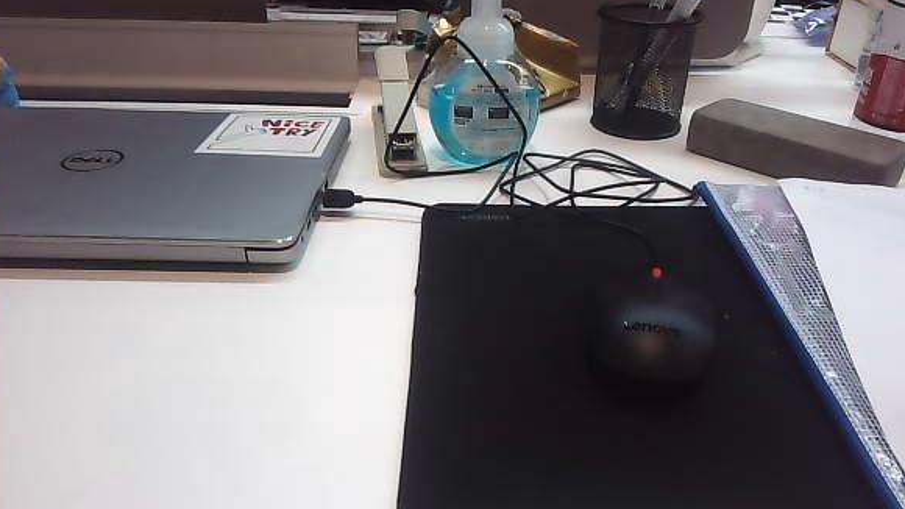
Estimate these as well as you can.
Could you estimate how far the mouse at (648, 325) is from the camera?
Roughly 333 millimeters

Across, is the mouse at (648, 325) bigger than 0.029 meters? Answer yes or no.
Yes

